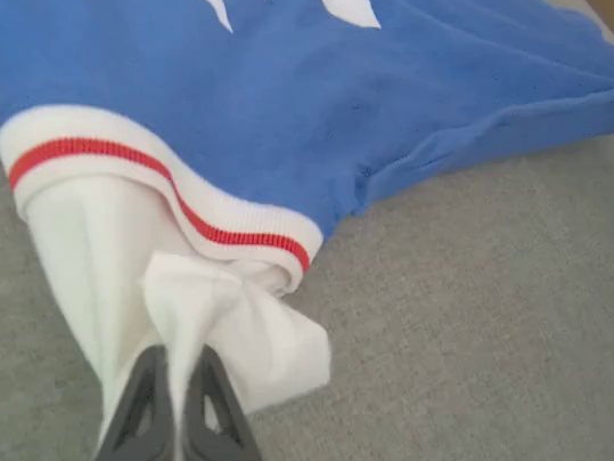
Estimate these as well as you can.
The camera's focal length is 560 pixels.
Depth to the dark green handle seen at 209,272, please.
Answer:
Not visible.
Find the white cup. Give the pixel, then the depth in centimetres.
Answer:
Not found.
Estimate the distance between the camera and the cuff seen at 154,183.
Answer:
13.4 cm.
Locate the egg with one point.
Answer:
Not in this picture.
